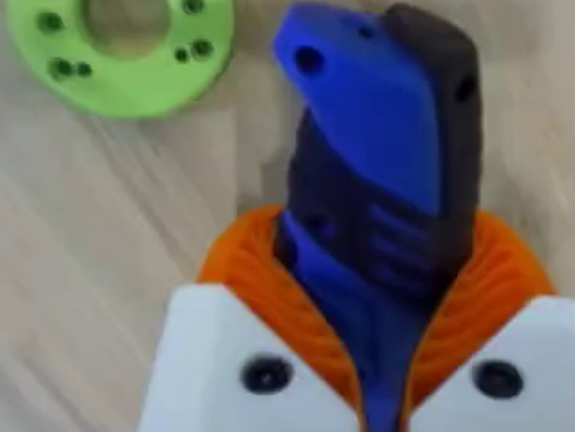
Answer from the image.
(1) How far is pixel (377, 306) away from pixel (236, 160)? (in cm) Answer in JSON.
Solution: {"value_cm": 15.5}
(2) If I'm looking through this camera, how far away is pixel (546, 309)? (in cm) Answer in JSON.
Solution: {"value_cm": 15.2}
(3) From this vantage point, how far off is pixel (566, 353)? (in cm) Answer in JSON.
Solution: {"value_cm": 13.9}
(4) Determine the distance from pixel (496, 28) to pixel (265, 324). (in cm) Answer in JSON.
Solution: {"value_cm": 21.0}
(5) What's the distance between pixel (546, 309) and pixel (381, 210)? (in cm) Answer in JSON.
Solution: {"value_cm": 4.5}
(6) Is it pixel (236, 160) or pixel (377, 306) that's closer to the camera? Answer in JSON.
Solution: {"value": "pixel (377, 306)"}
